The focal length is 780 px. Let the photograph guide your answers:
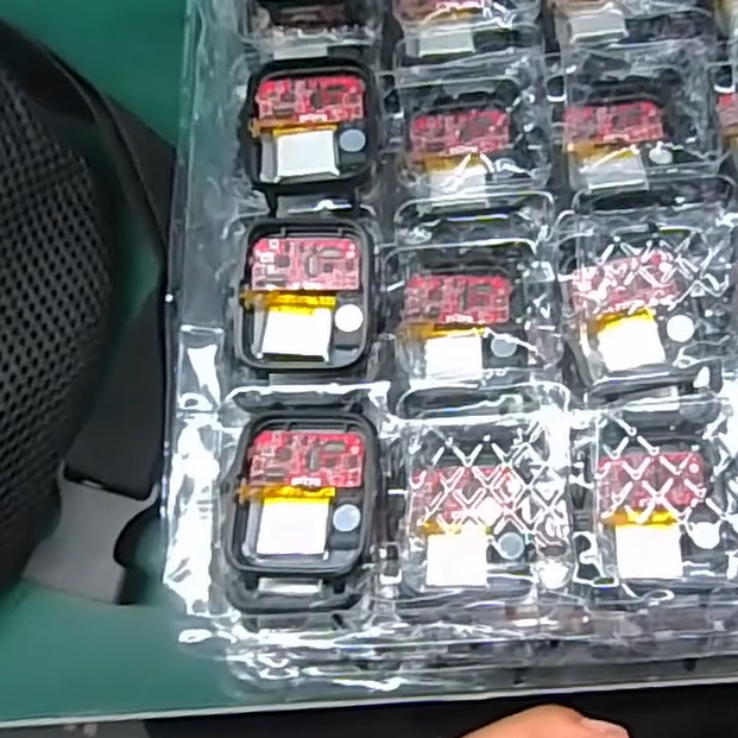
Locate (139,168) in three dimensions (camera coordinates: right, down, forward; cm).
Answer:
(-7.3, -6.7, 28.4)

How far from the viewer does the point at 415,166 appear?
9.62 inches

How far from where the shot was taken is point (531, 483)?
203mm

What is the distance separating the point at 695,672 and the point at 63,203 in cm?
25.6

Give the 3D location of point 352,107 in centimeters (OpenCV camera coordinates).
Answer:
(-0.2, -7.6, 23.6)

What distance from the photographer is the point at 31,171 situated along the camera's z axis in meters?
0.283

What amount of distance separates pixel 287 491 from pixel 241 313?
51mm

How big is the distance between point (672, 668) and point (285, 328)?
0.149 m

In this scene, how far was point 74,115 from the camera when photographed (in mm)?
291

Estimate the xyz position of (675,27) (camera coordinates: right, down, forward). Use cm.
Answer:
(9.4, -10.3, 22.6)

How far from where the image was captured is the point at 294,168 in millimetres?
234

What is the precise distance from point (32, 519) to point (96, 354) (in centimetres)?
5.8

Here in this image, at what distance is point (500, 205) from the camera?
9.08 inches

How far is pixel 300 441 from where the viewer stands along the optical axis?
21.7 cm

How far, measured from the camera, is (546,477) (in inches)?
8.02

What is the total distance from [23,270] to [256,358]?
0.099m

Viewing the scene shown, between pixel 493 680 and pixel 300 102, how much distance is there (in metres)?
0.178

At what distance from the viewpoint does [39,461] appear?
28.1 cm
